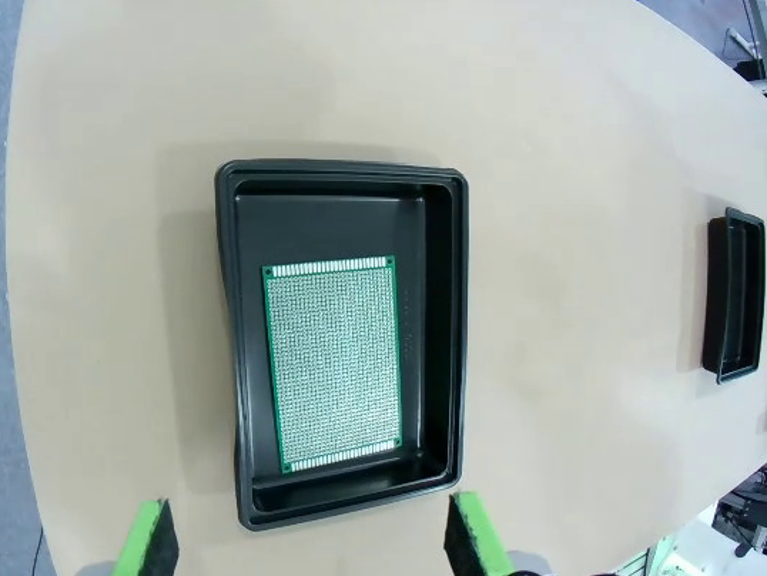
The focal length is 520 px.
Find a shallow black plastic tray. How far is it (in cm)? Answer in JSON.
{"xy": [284, 211], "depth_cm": 27.0}
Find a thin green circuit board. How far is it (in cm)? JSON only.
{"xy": [331, 311], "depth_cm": 28.8}
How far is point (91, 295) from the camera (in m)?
0.24
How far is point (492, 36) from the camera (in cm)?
30.0
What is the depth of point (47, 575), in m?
1.09
